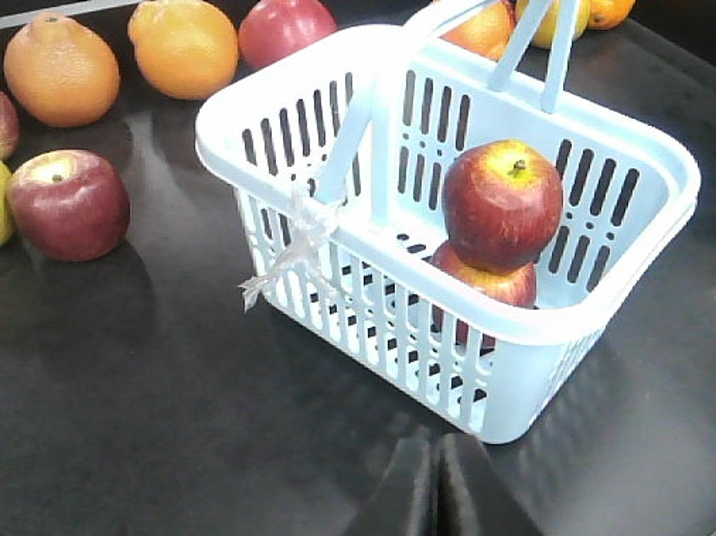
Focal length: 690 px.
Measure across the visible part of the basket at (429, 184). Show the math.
Physical size ≈ 22.0 cm
Opposite edges: (314, 332), (518, 71)
Size in pixels = √((518 - 314)² + (332 - 71)²) = 331 px
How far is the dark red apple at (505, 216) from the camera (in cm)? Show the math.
Physical size ≈ 7.6 cm
Opposite edges: (491, 143), (516, 268)
Size in pixels = √((516 - 491)² + (268 - 143)²) = 127 px
Depth = focal length · physical size / size in pixels = 690 · 7.6 / 127 = 41.3 cm
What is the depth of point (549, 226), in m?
0.406
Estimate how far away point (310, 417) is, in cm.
44.7
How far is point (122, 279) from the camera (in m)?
0.520
